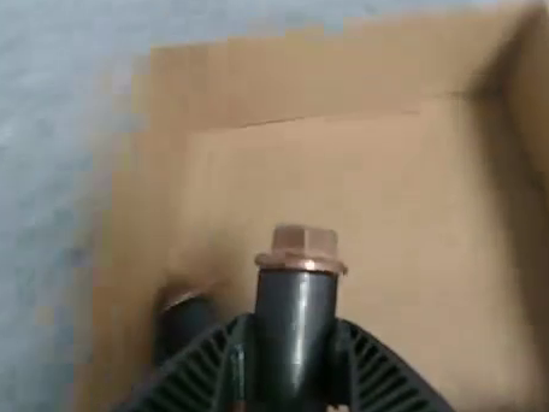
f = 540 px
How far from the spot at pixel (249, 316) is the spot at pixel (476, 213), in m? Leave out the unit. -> 0.124
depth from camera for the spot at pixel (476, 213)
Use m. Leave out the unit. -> 0.210
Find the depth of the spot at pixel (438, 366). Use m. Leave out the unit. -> 0.183
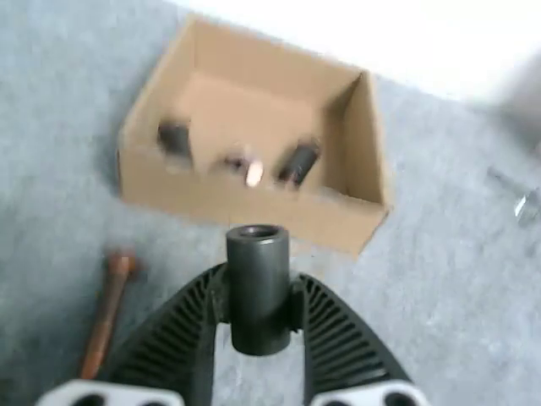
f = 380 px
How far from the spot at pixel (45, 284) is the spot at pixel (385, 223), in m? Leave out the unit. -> 0.221
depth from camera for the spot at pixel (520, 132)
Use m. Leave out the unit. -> 0.472
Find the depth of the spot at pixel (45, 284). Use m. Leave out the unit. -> 0.188
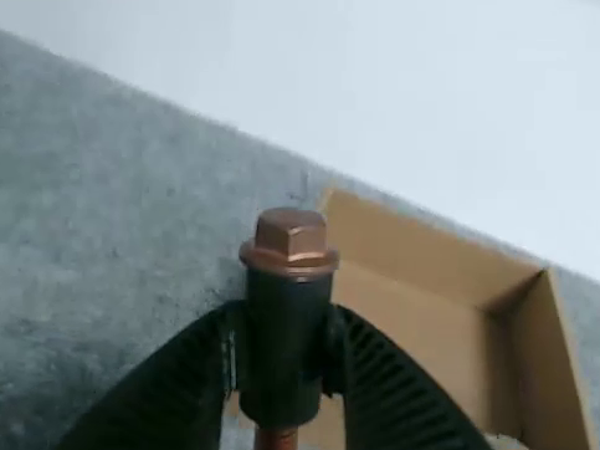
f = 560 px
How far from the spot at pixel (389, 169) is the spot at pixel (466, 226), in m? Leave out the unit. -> 0.092
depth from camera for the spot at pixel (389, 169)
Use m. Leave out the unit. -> 0.521
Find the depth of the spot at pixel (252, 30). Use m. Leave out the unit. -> 0.489
